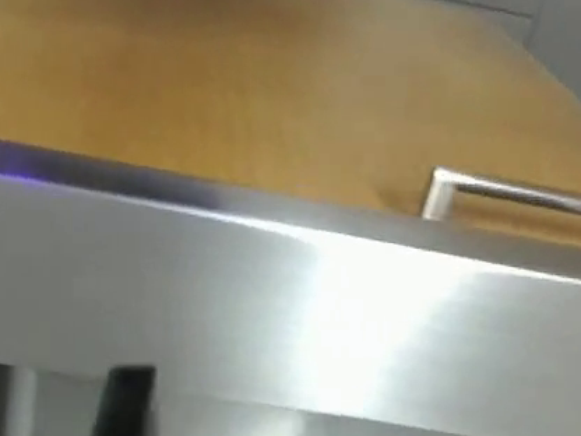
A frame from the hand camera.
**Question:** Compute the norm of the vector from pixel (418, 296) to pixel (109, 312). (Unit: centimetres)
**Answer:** Roughly 11.3 centimetres.

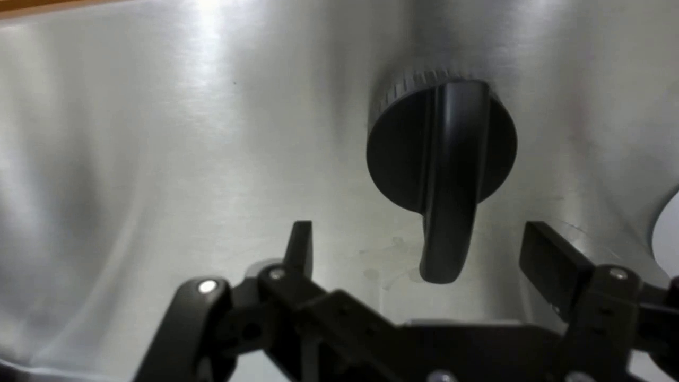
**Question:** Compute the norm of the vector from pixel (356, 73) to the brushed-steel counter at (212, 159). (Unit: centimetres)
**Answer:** Roughly 10.0 centimetres.

